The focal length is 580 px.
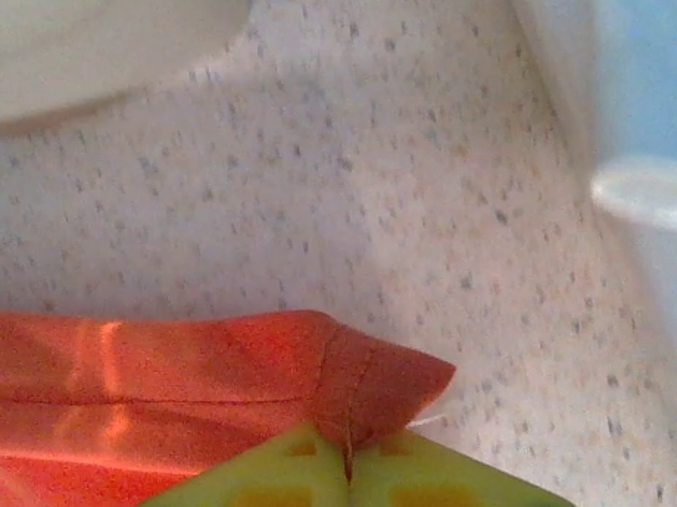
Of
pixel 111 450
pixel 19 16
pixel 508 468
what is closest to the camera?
pixel 19 16

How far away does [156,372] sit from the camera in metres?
0.173

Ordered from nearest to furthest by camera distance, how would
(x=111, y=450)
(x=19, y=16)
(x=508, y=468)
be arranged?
(x=19, y=16) < (x=111, y=450) < (x=508, y=468)

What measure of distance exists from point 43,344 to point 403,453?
5.72 inches

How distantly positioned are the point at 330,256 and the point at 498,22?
104 mm

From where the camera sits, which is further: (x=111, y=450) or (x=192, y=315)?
(x=192, y=315)

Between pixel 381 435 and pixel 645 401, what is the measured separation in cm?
14.8

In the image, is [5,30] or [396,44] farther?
[396,44]

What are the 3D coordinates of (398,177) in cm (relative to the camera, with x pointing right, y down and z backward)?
(2.1, -2.7, -20.2)

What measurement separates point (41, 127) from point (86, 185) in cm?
2.7

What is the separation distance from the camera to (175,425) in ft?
0.555

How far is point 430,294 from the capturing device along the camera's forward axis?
19.9 cm

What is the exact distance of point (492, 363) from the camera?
19.6 centimetres

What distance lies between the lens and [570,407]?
194mm

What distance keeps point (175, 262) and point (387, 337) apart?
79mm

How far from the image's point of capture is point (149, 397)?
173 mm

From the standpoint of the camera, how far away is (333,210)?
203 mm

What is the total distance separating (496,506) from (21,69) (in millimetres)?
170

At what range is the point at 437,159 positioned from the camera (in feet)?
0.663

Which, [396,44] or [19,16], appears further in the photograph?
[396,44]

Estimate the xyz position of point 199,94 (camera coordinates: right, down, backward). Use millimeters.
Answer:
(-50, -58, -207)

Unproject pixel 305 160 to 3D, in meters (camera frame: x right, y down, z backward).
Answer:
(-0.012, -0.033, -0.204)

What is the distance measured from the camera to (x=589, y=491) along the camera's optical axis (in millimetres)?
192
